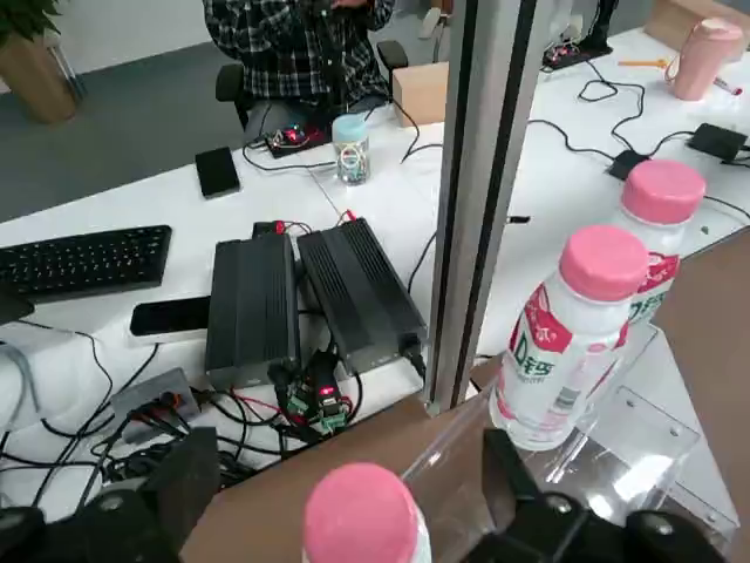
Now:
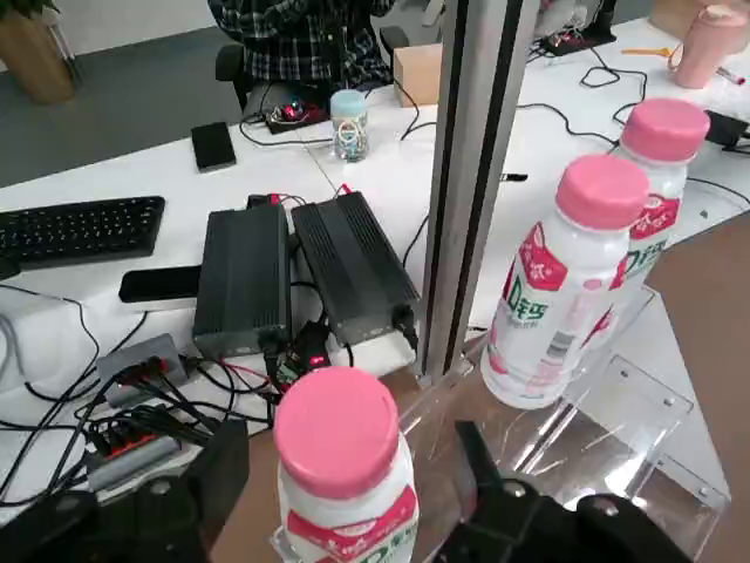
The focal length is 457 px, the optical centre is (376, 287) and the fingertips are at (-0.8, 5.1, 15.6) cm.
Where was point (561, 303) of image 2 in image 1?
[567, 363]
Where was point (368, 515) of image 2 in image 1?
out of view
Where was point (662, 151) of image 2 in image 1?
[661, 216]
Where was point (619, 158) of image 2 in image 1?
[619, 225]
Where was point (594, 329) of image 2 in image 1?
[600, 380]
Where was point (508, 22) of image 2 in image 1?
[507, 96]
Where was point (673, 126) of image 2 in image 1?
[670, 192]
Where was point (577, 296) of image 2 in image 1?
[581, 357]
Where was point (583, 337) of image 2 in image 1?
[588, 389]
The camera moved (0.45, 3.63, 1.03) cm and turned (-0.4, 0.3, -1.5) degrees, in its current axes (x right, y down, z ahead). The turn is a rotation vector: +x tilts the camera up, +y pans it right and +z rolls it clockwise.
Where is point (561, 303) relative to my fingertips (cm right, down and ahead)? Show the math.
Same point in image 1: (567, 363)
Lens distortion: small
Without the rotation = (567, 363) rotated by (0.4, -0.3, 1.5) degrees = (562, 364)
Disparity in y = 364 − 303 = 61 px
Pixels from centre = 364 − 287 = 77 px
Depth = (focal length × move down − pixels from centre × move ahead) / disparity = (457 × 3.63 − 77 × 1.03) / 61 = (1658.91 − 79.31) / 61 = 1579.6 / 61 = 25.9 cm
Right of the camera = (x − centre x) × depth / focal length = (561 − 376) × 25.9 / 457 = 10.5 cm
Down from the camera = (y − centre y) × depth / focal length = (303 − 287) × 25.9 / 457 = 0.9 cm
From the fingertips = (right, down, depth) − fingertips = (10.5, 0.9, 25.9) − (-0.8, 5.1, 15.6) = (11.3, -4.2, 10.3) cm
If I closed now, would that point be between the fingertips? no
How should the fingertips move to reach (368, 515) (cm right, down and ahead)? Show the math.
Same point in image 1: out of view, so can't triangulate
Depth ≈ 15.2 cm
Right of the camera = (x − centre x) × depth / focal length = (368 − 376) × 15.2 / 457 = -0.3 cm
Down from the camera = (y − centre y) × depth / focal length = (515 − 287) × 15.2 / 457 = 7.6 cm
From the fingertips = (right, down, depth) − fingertips = (-0.3, 7.6, 15.2) − (-0.8, 5.1, 15.6) = (0.5, 2.5, -0.4) cm
If I closed now, would that point be between the fingertips? no
